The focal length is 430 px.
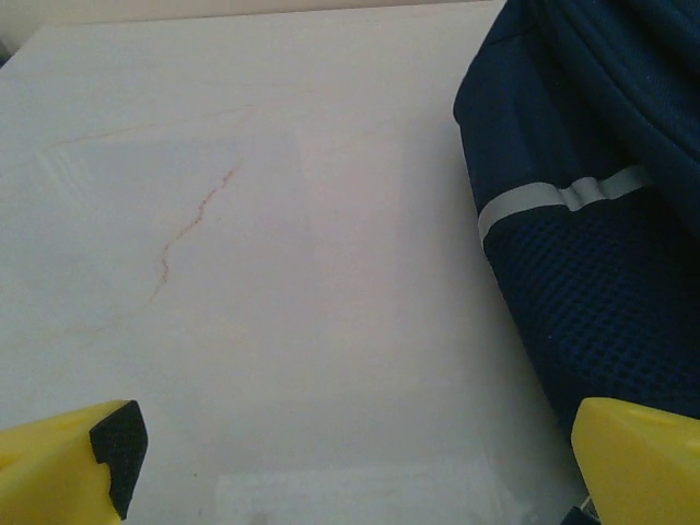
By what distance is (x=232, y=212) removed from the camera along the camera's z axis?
22.6 centimetres

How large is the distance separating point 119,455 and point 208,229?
147 mm

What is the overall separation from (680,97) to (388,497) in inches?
5.88

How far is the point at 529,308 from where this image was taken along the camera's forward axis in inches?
5.45

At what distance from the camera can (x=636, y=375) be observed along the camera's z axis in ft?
0.38

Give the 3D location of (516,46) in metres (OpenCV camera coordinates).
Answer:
(0.071, -0.091, 0.182)

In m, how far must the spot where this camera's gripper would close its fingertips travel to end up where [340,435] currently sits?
0.07

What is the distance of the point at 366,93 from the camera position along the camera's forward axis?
29.4 cm

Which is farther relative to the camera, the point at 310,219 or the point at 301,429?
the point at 310,219

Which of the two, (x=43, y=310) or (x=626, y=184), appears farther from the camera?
(x=43, y=310)

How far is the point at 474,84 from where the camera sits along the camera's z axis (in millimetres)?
199

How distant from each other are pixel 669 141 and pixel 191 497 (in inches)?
7.19

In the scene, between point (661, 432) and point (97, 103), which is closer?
point (661, 432)

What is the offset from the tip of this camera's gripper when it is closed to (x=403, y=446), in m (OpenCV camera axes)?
(0.016, 0.030, 0.056)

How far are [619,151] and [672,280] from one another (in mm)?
48

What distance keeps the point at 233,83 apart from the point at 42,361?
0.22 m

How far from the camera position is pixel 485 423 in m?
0.15

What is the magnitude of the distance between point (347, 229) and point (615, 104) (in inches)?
4.82

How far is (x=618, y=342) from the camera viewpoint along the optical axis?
0.12 metres

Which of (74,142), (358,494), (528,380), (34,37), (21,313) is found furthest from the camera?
(34,37)

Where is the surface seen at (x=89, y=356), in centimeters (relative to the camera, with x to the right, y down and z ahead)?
(-10.9, 4.0, 17.7)

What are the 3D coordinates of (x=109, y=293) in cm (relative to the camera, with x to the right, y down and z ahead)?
(-11.1, 1.5, 19.7)

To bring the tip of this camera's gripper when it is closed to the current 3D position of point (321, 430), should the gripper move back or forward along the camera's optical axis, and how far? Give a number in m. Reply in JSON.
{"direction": "forward", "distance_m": 0.061}

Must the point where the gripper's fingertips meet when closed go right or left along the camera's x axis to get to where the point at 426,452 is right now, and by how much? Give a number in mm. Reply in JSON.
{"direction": "right", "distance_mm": 24}

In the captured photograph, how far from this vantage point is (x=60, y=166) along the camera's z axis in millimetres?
258

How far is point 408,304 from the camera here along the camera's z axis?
186 millimetres

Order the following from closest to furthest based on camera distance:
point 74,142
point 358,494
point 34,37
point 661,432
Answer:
point 661,432, point 358,494, point 74,142, point 34,37
